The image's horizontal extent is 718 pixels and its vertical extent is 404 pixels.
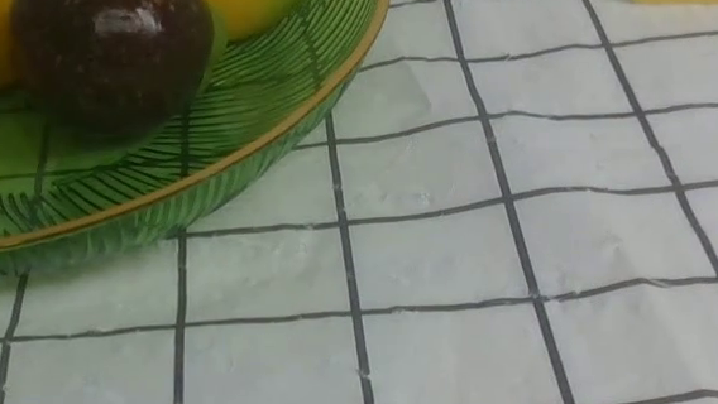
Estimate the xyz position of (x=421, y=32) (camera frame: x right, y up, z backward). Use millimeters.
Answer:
(22, 60, -424)

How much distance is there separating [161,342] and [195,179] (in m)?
0.047

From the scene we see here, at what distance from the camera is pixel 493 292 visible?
0.317 meters

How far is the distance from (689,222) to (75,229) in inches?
6.69

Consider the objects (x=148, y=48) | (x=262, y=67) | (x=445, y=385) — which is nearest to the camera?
(x=445, y=385)

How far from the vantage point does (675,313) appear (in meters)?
0.307

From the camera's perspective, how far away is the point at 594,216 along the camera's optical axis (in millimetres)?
339

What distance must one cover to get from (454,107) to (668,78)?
68 millimetres

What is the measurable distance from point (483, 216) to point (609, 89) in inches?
3.01

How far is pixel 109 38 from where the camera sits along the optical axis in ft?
1.109

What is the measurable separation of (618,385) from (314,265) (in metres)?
0.090

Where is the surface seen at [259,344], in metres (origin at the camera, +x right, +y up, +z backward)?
(-0.026, -0.038, -0.305)

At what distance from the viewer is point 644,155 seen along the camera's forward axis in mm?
360

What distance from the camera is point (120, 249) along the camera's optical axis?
0.317 metres

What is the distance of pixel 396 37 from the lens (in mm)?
424

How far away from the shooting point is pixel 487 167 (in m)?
0.360

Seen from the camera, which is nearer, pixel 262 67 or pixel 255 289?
pixel 255 289

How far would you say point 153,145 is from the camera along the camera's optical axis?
0.378 metres

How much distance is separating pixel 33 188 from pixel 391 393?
5.79 inches

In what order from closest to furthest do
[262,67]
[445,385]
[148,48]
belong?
[445,385]
[148,48]
[262,67]

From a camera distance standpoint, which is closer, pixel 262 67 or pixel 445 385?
pixel 445 385

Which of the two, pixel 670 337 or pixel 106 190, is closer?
pixel 670 337

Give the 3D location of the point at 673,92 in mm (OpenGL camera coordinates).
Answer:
(98, 34, -386)
